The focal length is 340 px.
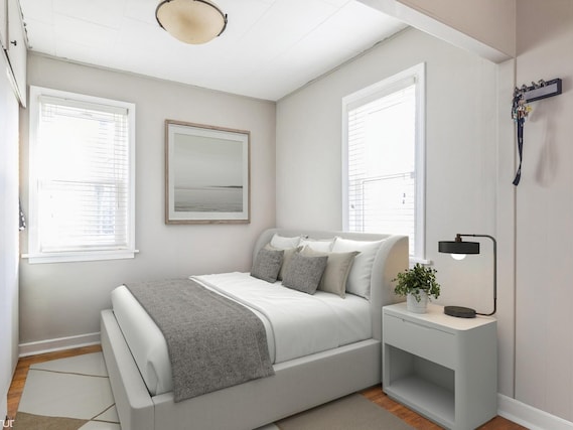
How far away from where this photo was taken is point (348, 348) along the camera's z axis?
93.0 inches

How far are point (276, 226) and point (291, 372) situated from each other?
101 inches

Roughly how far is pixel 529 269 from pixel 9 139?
340cm

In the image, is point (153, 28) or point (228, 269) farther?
point (228, 269)

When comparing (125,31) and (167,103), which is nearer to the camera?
(125,31)

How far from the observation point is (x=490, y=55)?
215cm

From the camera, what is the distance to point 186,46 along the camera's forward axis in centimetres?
301

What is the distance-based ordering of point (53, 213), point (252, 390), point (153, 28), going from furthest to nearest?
1. point (53, 213)
2. point (153, 28)
3. point (252, 390)

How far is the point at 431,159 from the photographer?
263 cm

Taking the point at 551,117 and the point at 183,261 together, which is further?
the point at 183,261

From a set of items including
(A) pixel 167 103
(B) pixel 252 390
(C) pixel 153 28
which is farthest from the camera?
(A) pixel 167 103

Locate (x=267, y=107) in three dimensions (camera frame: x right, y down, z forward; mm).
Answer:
(-253, -1407, 4451)

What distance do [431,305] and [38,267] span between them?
3.42m

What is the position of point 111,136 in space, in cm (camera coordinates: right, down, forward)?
(-181, -81, 346)

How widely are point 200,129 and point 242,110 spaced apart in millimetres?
620

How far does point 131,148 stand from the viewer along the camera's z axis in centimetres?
352

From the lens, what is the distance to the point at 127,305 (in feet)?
8.09

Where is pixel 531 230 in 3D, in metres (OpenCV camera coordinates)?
(1.45, 0.09, 2.07)

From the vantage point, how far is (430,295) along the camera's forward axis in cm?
251

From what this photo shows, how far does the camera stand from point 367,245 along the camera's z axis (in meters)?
2.80

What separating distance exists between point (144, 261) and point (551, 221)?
347cm

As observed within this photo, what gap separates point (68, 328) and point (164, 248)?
116 centimetres

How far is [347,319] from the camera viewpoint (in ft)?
7.99
